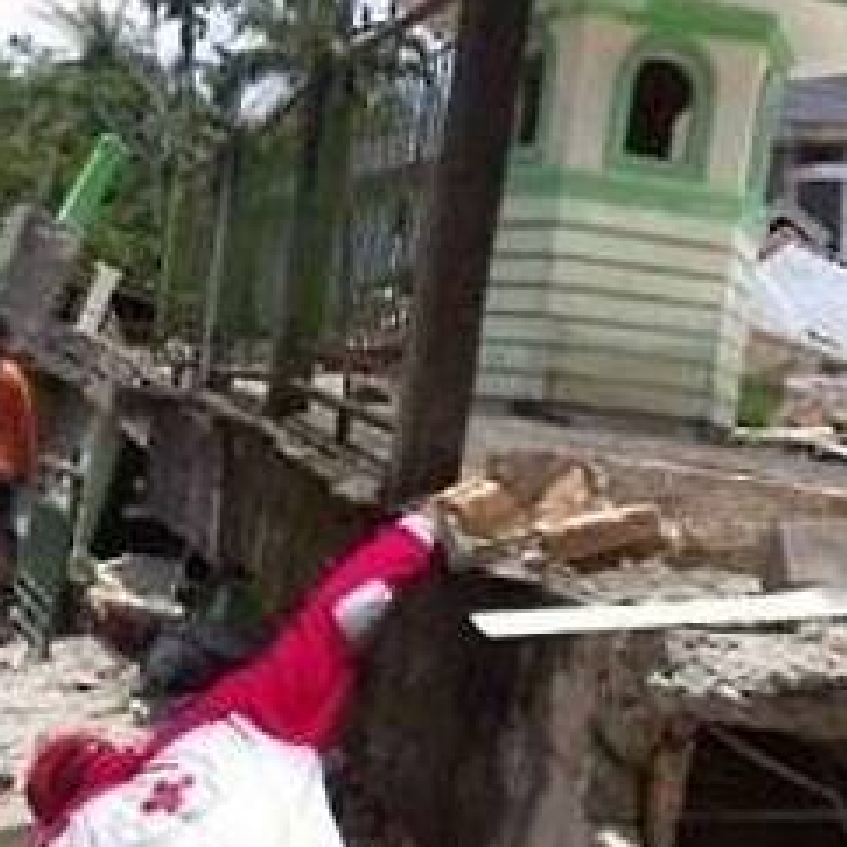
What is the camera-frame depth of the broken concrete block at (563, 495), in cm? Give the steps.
Opposite edges: (533, 505), (602, 482)
Real size across the view ≈ 15.8 cm
Size in the image = √((602 − 533)² + (505 − 482)²) = 73 px
Focal length ≈ 2040 px
Distance = focal length × real size / size in the image = 2040 × 15.8 / 73 = 441.5 cm
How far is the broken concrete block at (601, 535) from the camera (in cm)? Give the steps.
Opposite edges: (538, 547), (665, 524)
Real size across the view ≈ 27.0 cm
Size in the image = √((665 − 538)² + (547 − 524)²) = 129 px
Distance = focal length × real size / size in the image = 2040 × 27.0 / 129 = 427.0 cm
